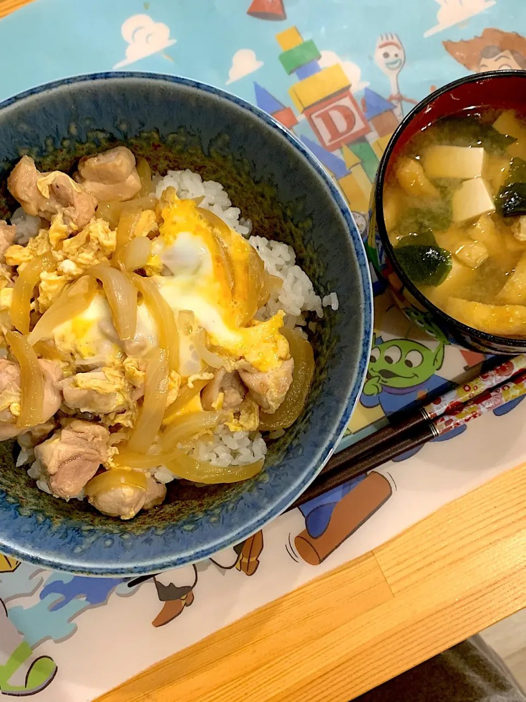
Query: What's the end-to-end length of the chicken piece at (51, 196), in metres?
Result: 0.033 m
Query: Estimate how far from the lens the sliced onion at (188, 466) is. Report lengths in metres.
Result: 0.269 m
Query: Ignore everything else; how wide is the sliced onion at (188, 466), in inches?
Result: 0.3 in
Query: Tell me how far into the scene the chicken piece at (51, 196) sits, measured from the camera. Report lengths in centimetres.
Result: 26.1 cm
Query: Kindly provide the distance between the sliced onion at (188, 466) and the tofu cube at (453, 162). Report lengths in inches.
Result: 6.2 in
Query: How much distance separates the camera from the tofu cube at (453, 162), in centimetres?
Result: 29.0 cm
